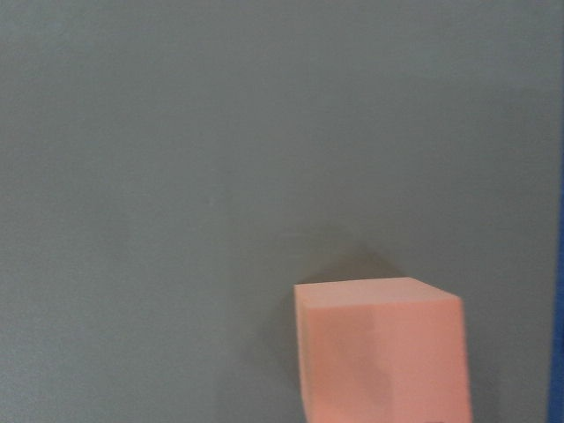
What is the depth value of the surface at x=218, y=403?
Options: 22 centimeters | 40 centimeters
22 centimeters
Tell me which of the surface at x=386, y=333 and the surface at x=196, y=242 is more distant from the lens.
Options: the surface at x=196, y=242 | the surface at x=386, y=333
the surface at x=196, y=242
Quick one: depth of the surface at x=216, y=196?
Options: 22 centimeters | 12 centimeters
22 centimeters
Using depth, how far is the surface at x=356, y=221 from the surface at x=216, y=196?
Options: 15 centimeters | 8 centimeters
8 centimeters
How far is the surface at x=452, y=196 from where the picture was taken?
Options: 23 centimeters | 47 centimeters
23 centimeters
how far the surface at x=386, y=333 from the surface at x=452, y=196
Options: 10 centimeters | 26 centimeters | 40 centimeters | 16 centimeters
10 centimeters
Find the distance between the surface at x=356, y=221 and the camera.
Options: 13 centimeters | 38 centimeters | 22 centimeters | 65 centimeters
22 centimeters
